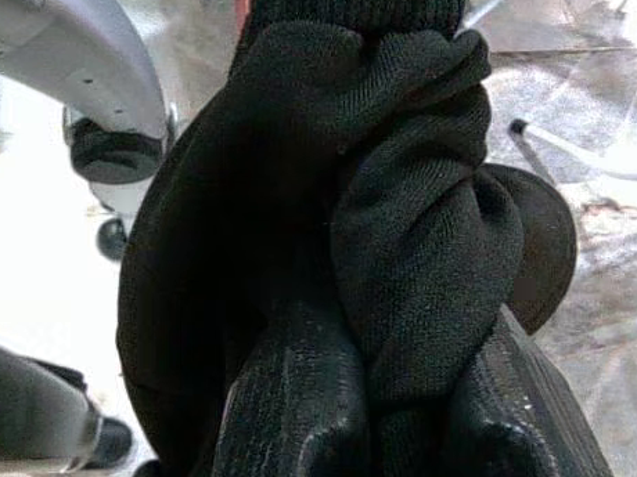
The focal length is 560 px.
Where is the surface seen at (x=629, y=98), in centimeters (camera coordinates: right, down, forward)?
(63.3, -28.5, 112.4)

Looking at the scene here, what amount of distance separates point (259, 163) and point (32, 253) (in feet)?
2.827

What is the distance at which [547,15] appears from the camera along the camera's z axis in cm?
116.8

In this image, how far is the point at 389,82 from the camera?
74 millimetres

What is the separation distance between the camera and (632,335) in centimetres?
94.1

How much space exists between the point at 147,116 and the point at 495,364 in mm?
442

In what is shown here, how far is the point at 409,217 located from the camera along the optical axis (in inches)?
2.76

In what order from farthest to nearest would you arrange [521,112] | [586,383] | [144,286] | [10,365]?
[521,112] → [586,383] → [10,365] → [144,286]

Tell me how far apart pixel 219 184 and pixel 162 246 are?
0.014m

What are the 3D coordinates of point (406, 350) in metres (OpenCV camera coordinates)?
(0.010, 0.013, 0.062)

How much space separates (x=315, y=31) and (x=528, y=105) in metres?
1.099

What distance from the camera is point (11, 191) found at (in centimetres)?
86.8

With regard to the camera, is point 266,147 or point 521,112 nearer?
point 266,147

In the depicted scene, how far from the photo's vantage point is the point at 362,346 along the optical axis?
2.58 inches

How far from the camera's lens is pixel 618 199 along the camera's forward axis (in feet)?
3.404

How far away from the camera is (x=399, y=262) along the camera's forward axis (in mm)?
68

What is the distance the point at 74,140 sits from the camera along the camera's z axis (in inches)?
17.77

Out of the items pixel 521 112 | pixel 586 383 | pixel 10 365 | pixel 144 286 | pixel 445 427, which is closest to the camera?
pixel 445 427

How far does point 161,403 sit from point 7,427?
29.4 cm

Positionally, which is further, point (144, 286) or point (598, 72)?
point (598, 72)

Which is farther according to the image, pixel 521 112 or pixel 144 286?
pixel 521 112

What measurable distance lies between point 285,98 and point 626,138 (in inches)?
46.95

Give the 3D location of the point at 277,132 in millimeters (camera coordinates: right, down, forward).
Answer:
(-6, -15, 78)
